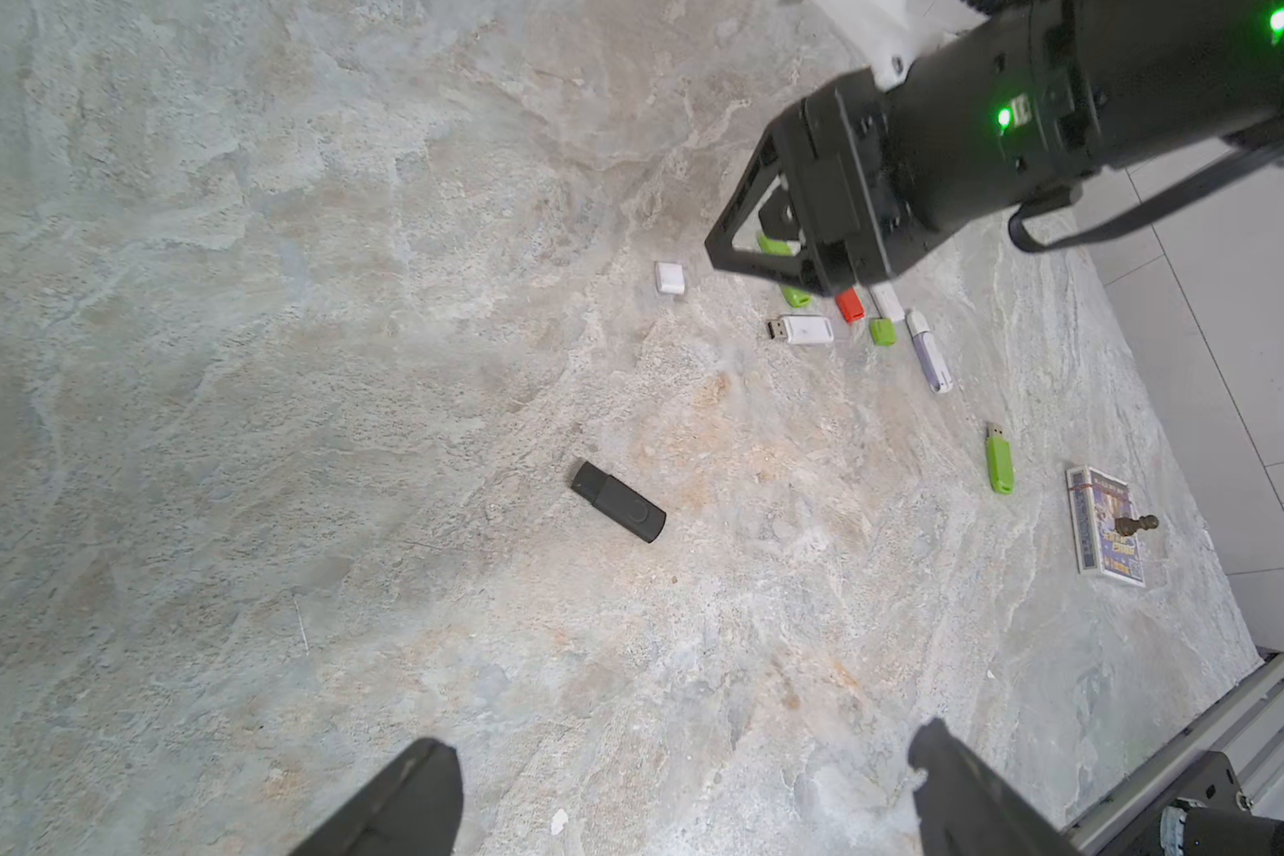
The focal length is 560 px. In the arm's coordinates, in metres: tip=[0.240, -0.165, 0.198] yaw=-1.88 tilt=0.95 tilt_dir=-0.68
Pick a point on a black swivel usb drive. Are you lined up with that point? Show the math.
Black swivel usb drive: pixel (620, 500)
Going straight down, the gripper lands at: (505, 713)
Offset right in the picture ≈ 0.046 m
Offset up in the picture ≈ 0.093 m
Picture right, in the arm's axes = (cos(yaw), sin(yaw)) = (cos(-1.88), sin(-1.88)) = (-0.304, -0.953)
Picture up, in the arm's axes = (-sin(yaw), cos(yaw)) = (0.953, -0.304)
Move = offset right * picture right + offset up * picture up = 0.046 * (-0.304, -0.953) + 0.093 * (0.953, -0.304) = (0.075, -0.072) m
Goal = tip + move = (0.240, -0.165) + (0.075, -0.072) = (0.315, -0.237) m
Distance to move = sqrt(0.075^2 + (-0.072)^2) = 0.104 m
Lined up (within 0.02 m)? 0.104 >= 0.02, so no
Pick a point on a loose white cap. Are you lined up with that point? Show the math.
Loose white cap: pixel (669, 278)
Going straight down, the gripper lands at: (505, 713)
Offset right in the picture ≈ 0.072 m
Offset up in the picture ≈ 0.232 m
Picture right, in the arm's axes = (cos(yaw), sin(yaw)) = (cos(-1.88), sin(-1.88)) = (-0.304, -0.953)
Picture up, in the arm's axes = (-sin(yaw), cos(yaw)) = (0.953, -0.304)
Move = offset right * picture right + offset up * picture up = 0.072 * (-0.304, -0.953) + 0.232 * (0.953, -0.304) = (0.199, -0.139) m
Goal = tip + move = (0.240, -0.165) + (0.199, -0.139) = (0.439, -0.304) m
Distance to move = sqrt(0.199^2 + (-0.139)^2) = 0.243 m
Lined up (within 0.02 m)? 0.243 >= 0.02, so no
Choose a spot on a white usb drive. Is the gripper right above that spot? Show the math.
White usb drive: pixel (803, 331)
Going straight down, the gripper lands at: (505, 713)
Offset right in the picture ≈ 0.174 m
Offset up in the picture ≈ 0.222 m
Picture right, in the arm's axes = (cos(yaw), sin(yaw)) = (cos(-1.88), sin(-1.88)) = (-0.304, -0.953)
Picture up, in the arm's axes = (-sin(yaw), cos(yaw)) = (0.953, -0.304)
Move = offset right * picture right + offset up * picture up = 0.174 * (-0.304, -0.953) + 0.222 * (0.953, -0.304) = (0.159, -0.233) m
Goal = tip + move = (0.240, -0.165) + (0.159, -0.233) = (0.399, -0.398) m
Distance to move = sqrt(0.159^2 + (-0.233)^2) = 0.282 m
Lined up (within 0.02 m)? 0.282 >= 0.02, so no
